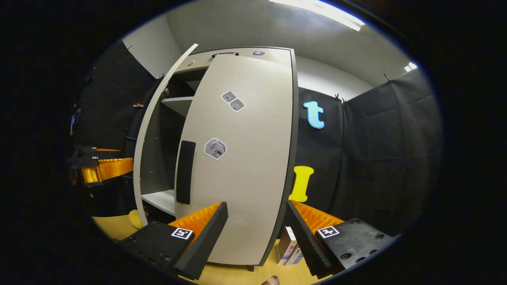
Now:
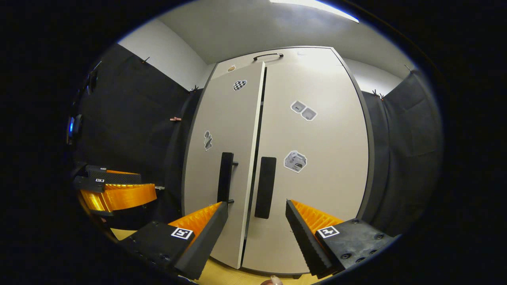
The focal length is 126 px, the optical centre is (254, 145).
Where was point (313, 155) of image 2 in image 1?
[234, 144]
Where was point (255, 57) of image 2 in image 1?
[213, 55]
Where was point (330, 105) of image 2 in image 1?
[259, 100]
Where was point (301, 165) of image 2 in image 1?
[220, 153]
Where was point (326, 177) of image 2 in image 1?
[243, 164]
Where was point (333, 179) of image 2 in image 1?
[249, 166]
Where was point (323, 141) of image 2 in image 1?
[244, 132]
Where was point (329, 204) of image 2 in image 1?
[247, 189]
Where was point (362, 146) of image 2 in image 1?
[284, 139]
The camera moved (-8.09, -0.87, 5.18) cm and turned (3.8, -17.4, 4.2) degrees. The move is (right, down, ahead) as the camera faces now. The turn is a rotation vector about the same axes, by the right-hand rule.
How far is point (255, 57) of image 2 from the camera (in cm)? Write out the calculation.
Match in image 1: (213, 55)
Lens distortion: too large to triangulate
Depth ~ 36.6 cm
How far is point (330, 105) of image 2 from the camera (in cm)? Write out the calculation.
Match in image 1: (259, 100)
Lens distortion: too large to triangulate
Depth ~ 24.3 cm
